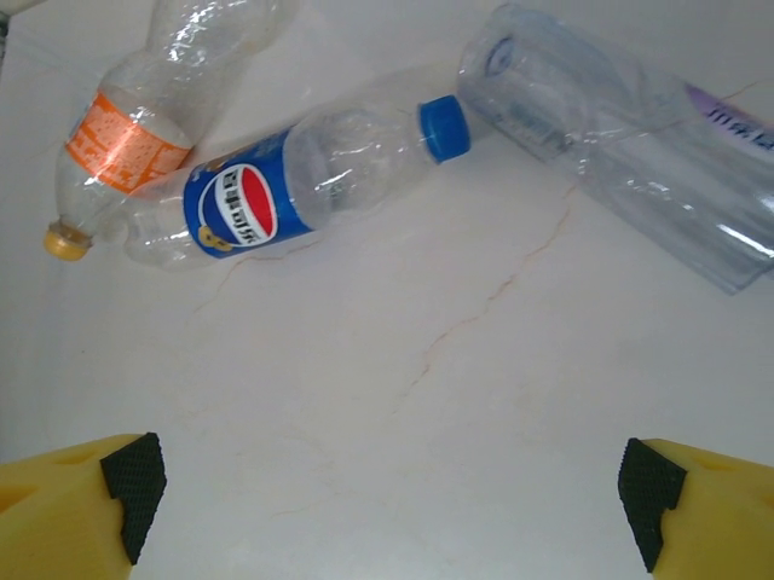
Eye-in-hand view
<question>Is the bottle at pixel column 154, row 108 supposed to come closer to the camera or go farther from the camera to get to the purple label?</question>
<answer>Closer.</answer>
<question>which way does the purple label need to move to get to the bottle? left or right?</question>
<answer>Left.</answer>
